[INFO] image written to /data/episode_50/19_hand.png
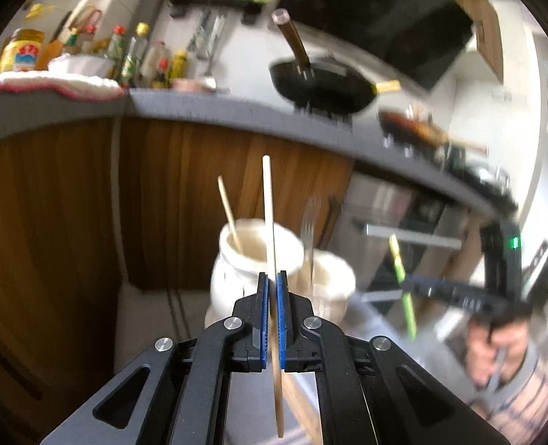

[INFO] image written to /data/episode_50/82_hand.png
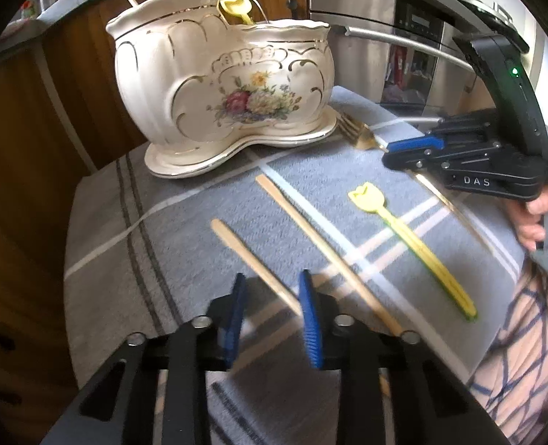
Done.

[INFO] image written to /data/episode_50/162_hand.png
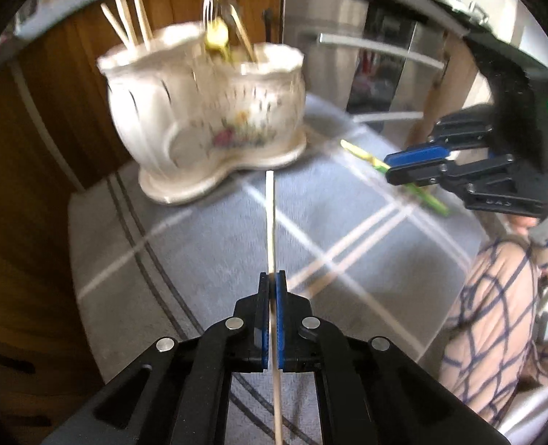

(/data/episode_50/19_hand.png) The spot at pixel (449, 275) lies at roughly 0.70 m from the camera.
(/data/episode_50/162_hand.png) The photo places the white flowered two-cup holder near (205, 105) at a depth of 0.14 m.
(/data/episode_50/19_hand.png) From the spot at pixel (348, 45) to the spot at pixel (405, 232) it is 0.84 m.
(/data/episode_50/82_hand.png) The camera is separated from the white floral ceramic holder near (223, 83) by 0.13 m.
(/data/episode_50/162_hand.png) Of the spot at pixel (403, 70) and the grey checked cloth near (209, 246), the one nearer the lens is the grey checked cloth near (209, 246).
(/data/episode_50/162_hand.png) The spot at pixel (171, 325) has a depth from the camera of 0.15 m.
